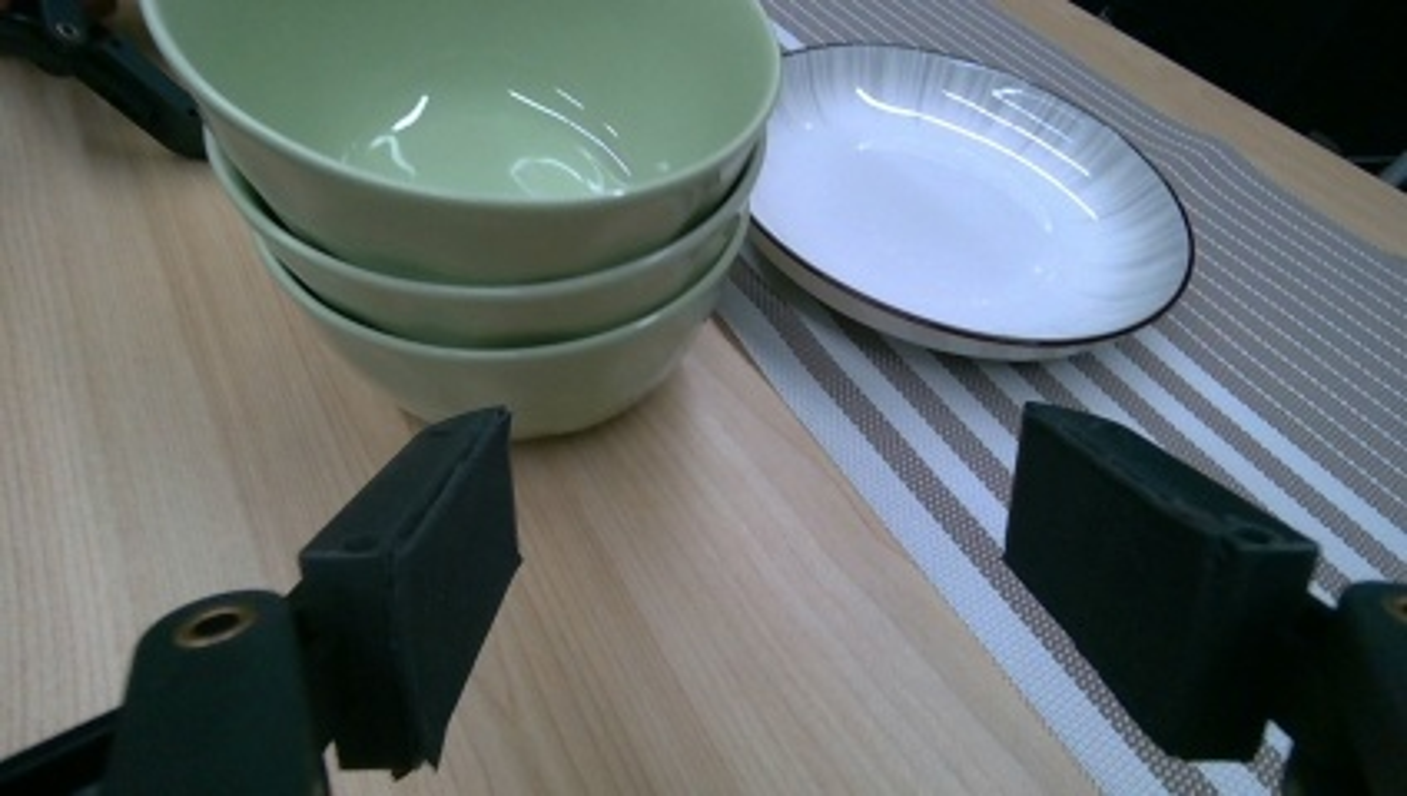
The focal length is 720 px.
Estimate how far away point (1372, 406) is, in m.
0.264
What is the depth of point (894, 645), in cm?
18.6
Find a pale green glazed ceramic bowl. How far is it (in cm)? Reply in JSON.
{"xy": [489, 140], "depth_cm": 21.6}
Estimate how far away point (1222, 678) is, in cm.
6.8
